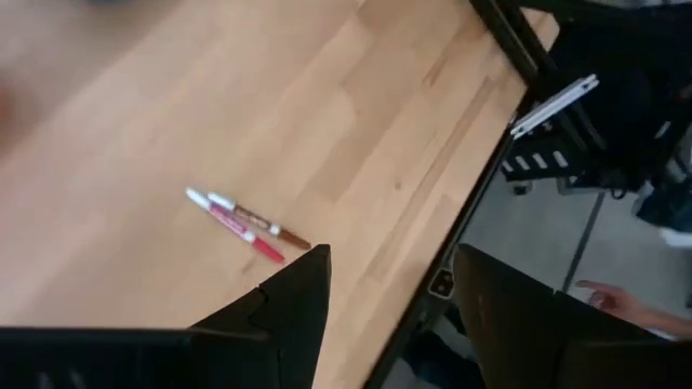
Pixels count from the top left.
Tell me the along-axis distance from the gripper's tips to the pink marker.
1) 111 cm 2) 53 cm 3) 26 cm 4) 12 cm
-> 3
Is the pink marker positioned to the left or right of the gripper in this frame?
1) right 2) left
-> 2
